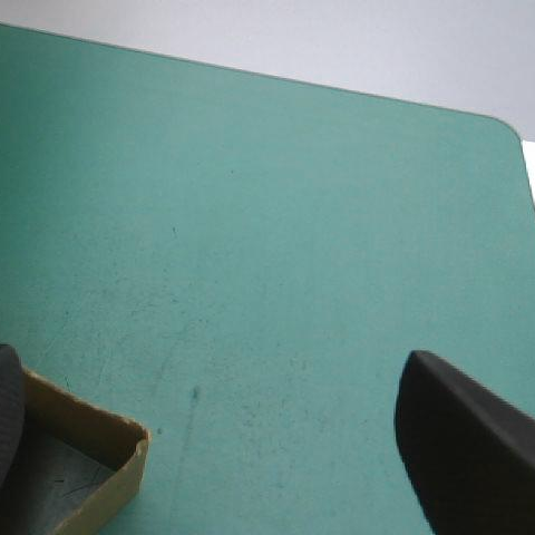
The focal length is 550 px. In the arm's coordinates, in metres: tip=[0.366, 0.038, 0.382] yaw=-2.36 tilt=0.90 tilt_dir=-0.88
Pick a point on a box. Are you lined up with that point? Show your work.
Box: pixel (89, 428)
Where the gripper would land, going straight down: (149, 508)
Offset right in the image ~ -0.042 m
Offset up in the image ~ 0.039 m
Image right, in the arm's axes = (cos(yaw), sin(yaw)) = (cos(-2.36), sin(-2.36)) = (-0.710, -0.704)
Image up, in the arm's axes = (-sin(yaw), cos(yaw)) = (0.704, -0.710)
Move = offset right * image right + offset up * image up = -0.042 * (-0.710, -0.704) + 0.039 * (0.704, -0.710) = (0.057, 0.002) m
Target = tip + move = (0.366, 0.038) + (0.057, 0.002) = (0.423, 0.040) m
Distance to move = sqrt(0.057**2 + 0.002**2) = 0.057 m
Lined up (within 0.02 m)? 0.057 >= 0.02, so no
